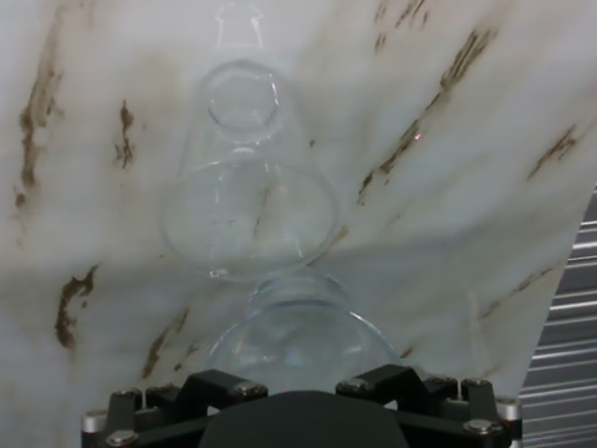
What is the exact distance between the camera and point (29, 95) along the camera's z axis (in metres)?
0.285

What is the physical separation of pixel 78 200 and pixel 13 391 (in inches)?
9.27

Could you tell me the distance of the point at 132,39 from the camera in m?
0.268

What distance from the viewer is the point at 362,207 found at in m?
0.362

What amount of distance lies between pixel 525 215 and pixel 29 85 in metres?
0.312

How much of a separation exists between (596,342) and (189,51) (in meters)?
0.458

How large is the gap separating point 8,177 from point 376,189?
21.4cm

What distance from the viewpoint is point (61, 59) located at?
10.73 inches

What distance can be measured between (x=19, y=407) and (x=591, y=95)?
1.661ft

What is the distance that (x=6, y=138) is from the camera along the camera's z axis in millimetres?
302

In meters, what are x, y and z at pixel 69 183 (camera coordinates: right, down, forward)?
(-0.132, -0.023, 0.327)

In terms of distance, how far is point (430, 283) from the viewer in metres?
0.427

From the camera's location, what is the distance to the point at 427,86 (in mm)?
302

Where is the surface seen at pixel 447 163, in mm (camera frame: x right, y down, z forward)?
(91, -37, 342)

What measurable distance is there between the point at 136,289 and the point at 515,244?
0.273 m

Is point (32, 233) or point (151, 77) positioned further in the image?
point (32, 233)

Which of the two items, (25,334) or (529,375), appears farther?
(529,375)

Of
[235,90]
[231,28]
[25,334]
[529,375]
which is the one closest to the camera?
[231,28]

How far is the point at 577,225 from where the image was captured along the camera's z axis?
1.300ft

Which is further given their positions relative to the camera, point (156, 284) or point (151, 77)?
point (156, 284)

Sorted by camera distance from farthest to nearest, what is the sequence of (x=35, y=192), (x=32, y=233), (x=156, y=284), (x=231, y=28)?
(x=156, y=284), (x=32, y=233), (x=35, y=192), (x=231, y=28)

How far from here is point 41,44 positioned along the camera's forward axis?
10.50 inches

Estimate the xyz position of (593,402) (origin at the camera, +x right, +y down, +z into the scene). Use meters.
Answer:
(0.325, 0.196, 0.616)
